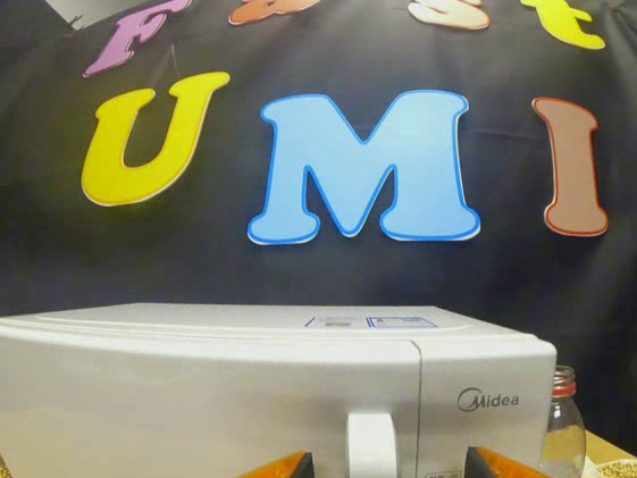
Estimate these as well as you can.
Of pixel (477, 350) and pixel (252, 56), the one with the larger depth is pixel (252, 56).
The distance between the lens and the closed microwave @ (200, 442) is 14.9 cm.
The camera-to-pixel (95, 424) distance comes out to 15.8 cm.
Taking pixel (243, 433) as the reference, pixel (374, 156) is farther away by 40.7 cm.
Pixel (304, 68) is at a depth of 62.4 cm.
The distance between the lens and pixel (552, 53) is 58.5 cm.
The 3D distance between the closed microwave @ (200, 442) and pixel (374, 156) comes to 49.9 cm.
